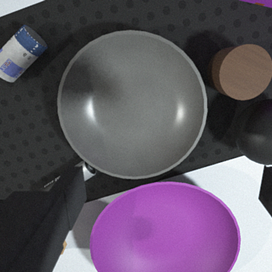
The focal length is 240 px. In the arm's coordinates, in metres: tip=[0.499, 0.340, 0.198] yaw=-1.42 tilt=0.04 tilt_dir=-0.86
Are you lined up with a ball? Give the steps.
Ball: at (271, 132)
Spot straight below the gripper: (159, 124)
Error right in the picture ≈ 0.095 m
Error up in the picture ≈ 0.007 m, after correcting for the viewing angle (in raw pixels, the point is below the landing spot)
Picture right, in the arm's axes = (cos(yaw), sin(yaw)) = (cos(-1.42), sin(-1.42)) = (0.150, -0.989)
Picture up, in the arm's axes = (-sin(yaw), cos(yaw)) = (0.989, 0.150)
Move = error right × picture right + error up × picture up = 0.095 × (0.150, -0.989) + 0.007 × (0.989, 0.150) = (0.021, -0.093) m
Target = tip + move = (0.499, 0.340) + (0.021, -0.093) = (0.520, 0.247) m
Length of the move = √(0.021² + (-0.093)²) = 0.095 m
Lined up (within 0.02 m)? 0.095 ≥ 0.02, so no
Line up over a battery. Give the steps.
Battery: at (17, 54)
Spot straight below the gripper: (159, 124)
Error right in the picture ≈ -0.133 m
Error up in the picture ≈ 0.073 m
Picture right, in the arm's axes = (cos(yaw), sin(yaw)) = (cos(-1.42), sin(-1.42)) = (0.150, -0.989)
Picture up, in the arm's axes = (-sin(yaw), cos(yaw)) = (0.989, 0.150)
Move = error right × picture right + error up × picture up = -0.133 × (0.150, -0.989) + 0.073 × (0.989, 0.150) = (0.052, 0.142) m
Target = tip + move = (0.499, 0.340) + (0.052, 0.142) = (0.551, 0.482) m
Length of the move = √(0.052² + 0.142²) = 0.151 m
Already lined up (within 0.02 m)? 0.151 ≥ 0.02, so no
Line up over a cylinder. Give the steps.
Cylinder: at (241, 71)
Spot straight below the gripper: (159, 124)
Error right in the picture ≈ 0.069 m
Error up in the picture ≈ 0.058 m
Picture right, in the arm's axes = (cos(yaw), sin(yaw)) = (cos(-1.42), sin(-1.42)) = (0.150, -0.989)
Picture up, in the arm's axes = (-sin(yaw), cos(yaw)) = (0.989, 0.150)
Move = error right × picture right + error up × picture up = 0.069 × (0.150, -0.989) + 0.058 × (0.989, 0.150) = (0.068, -0.060) m
Target = tip + move = (0.499, 0.340) + (0.068, -0.060) = (0.567, 0.280) m
Length of the move = √(0.068² + (-0.060)²) = 0.091 m
Already lined up (within 0.02 m)? 0.091 ≥ 0.02, so no
